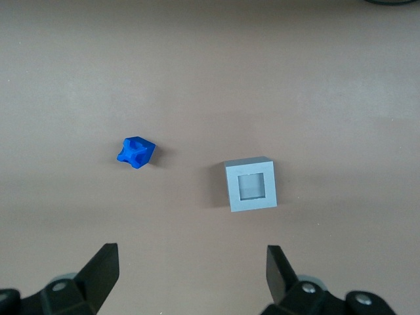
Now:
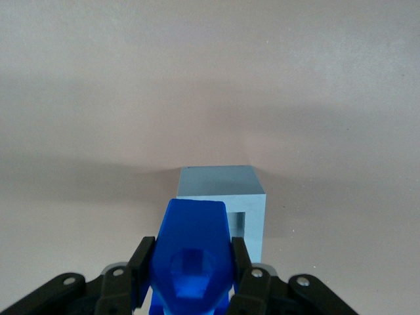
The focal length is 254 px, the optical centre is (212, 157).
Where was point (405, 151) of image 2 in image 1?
[356, 138]
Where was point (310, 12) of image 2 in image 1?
[282, 71]
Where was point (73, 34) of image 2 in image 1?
[165, 97]
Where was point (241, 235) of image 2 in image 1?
[263, 190]
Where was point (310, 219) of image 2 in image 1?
[307, 188]
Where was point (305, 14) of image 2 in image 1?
[279, 73]
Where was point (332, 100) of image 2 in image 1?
[303, 114]
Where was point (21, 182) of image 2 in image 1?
[134, 179]
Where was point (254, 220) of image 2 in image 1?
[268, 177]
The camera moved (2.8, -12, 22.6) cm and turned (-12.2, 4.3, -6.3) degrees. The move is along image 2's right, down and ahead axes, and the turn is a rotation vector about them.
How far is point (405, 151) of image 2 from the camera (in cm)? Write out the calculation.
In image 1: (356, 138)
Lens distortion: small
Without the rotation = (356, 138) rotated by (12.2, -4.3, 6.3) degrees = (340, 99)
Parallax in x = 340 - 405 = -65 px
Pixels from centre = 340 - 212 = 128 px
Depth = (focal length × move right - pixels from centre × move ahead) / parallax = (254 × 2.8 - 128 × 22.6) / (-65) = (711.2 - 2892.8) / (-65) = -2181.6 / (-65) = 33.6 cm
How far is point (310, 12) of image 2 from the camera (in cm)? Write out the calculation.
In image 1: (282, 71)
Lens distortion: small
Without the rotation = (282, 71) rotated by (12.2, -4.3, 6.3) degrees = (280, 16)
Parallax in x = 280 - 310 = -30 px
Pixels from centre = 280 - 212 = 68 px
Depth = (focal length × move right - pixels from centre × move ahead) / parallax = (254 × 2.8 - 68 × 22.6) / (-30) = (711.2 - 1536.8) / (-30) = -825.6 / (-30) = 27.5 cm
